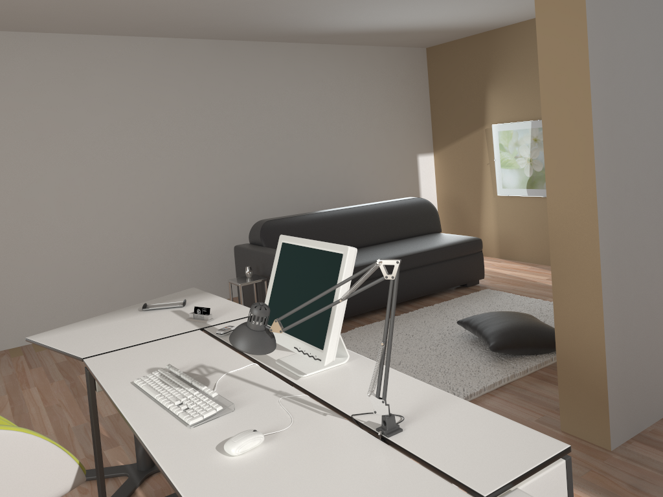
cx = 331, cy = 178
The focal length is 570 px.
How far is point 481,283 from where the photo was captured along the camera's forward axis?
562 centimetres

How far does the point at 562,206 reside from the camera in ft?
8.59

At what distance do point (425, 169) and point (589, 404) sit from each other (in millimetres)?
4840

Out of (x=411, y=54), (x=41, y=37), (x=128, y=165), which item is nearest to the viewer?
(x=41, y=37)

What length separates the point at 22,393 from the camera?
375cm

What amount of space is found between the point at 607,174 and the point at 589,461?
4.11 feet

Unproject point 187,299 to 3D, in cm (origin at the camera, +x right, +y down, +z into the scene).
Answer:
(-78, 66, 308)

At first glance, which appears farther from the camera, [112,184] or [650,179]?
[112,184]

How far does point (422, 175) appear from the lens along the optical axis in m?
7.28

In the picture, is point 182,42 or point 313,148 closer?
point 182,42

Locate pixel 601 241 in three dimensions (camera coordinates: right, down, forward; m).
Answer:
(1.19, 0.28, 2.50)

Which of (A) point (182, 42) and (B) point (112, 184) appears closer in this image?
(B) point (112, 184)

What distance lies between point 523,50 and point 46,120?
15.6 ft

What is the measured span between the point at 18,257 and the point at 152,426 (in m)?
3.78

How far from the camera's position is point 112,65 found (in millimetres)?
5189

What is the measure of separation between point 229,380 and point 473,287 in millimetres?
3986

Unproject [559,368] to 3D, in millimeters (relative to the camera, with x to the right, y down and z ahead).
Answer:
(1089, 909, 2718)

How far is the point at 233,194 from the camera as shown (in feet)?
19.2

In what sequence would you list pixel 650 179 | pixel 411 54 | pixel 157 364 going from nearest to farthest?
pixel 157 364, pixel 650 179, pixel 411 54

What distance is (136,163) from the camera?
5305mm

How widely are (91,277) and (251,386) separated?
12.3 ft

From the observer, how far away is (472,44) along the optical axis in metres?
6.68

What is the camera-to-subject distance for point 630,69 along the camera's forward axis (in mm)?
2631
